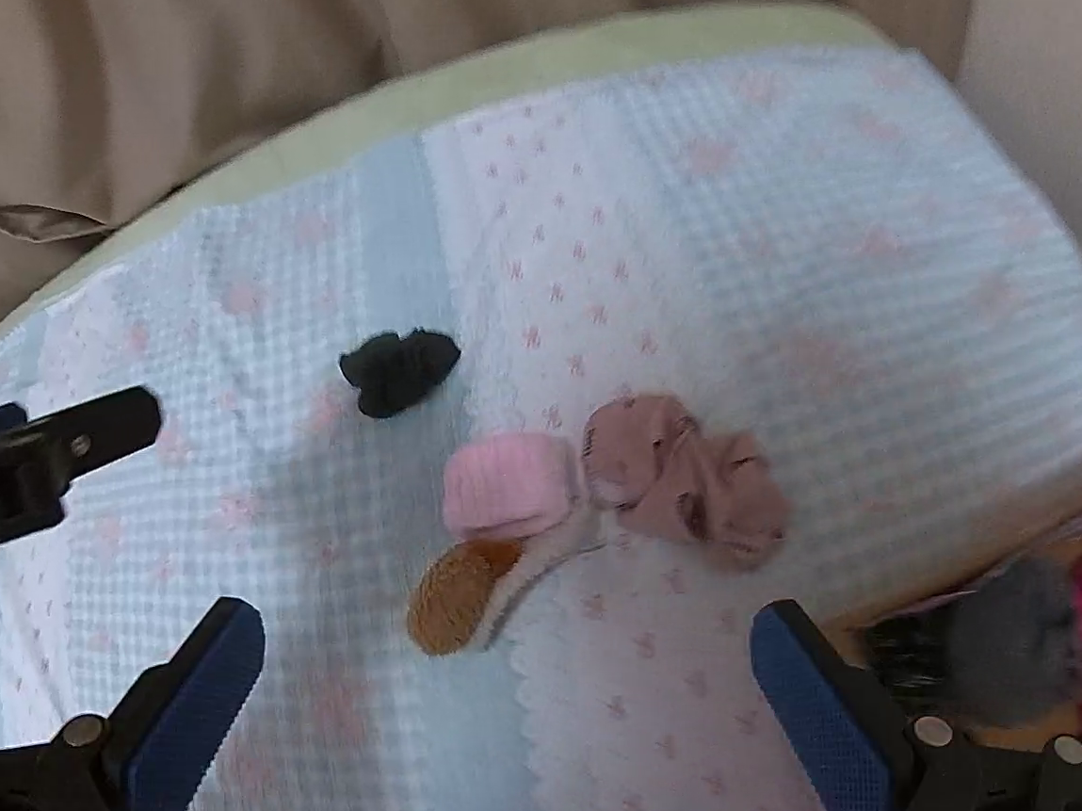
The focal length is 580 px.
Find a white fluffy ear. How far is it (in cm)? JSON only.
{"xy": [577, 535], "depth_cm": 32.0}
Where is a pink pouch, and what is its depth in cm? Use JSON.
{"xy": [509, 488], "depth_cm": 30.6}
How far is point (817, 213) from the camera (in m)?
0.35
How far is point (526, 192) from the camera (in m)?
0.42
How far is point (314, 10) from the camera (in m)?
0.49
